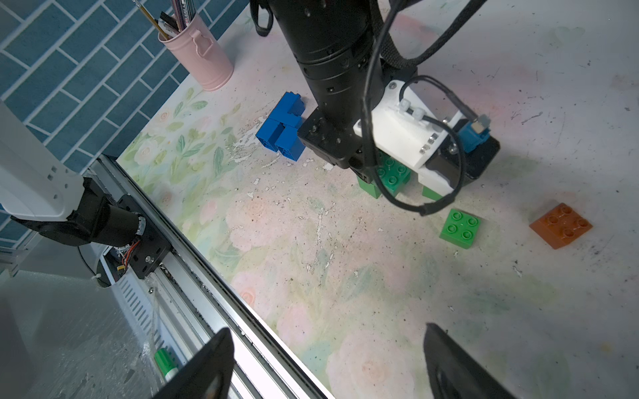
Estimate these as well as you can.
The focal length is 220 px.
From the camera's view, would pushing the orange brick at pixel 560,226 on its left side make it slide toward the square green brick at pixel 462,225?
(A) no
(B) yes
A
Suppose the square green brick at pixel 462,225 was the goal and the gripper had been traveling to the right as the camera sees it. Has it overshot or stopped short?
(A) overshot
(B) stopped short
B
